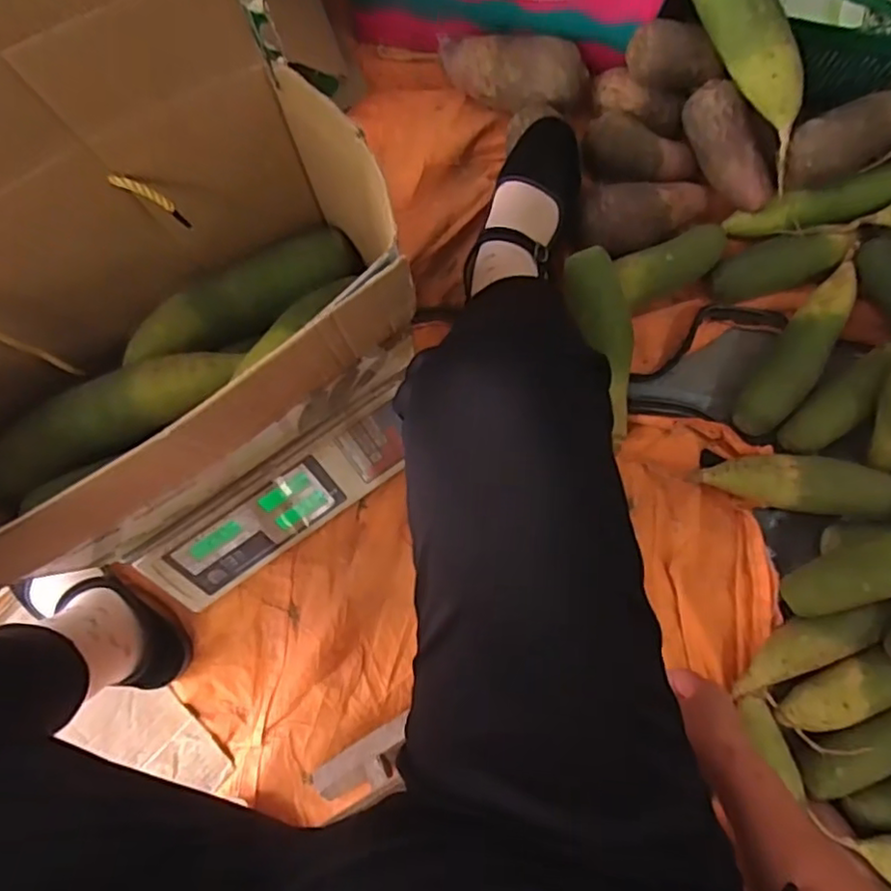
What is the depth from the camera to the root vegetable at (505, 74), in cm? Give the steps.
Edge pixels: (446, 74), (589, 74)
Physical size across the view ≈ 16.1 cm
Size in pixels = 589 - 446 = 143 px
Focal length ≈ 630 px
Distance = focal length × physical size / size in pixels = 630 × 16.1 / 143 = 70.9 cm
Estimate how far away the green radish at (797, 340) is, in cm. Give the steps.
Edge pixels: (855, 267), (742, 433)
Physical size across the view ≈ 22.2 cm
Size in pixels = √((855 - 742)² + (433 - 267)²) = 201 px
Distance = focal length × physical size / size in pixels = 630 × 22.2 / 201 = 69.6 cm
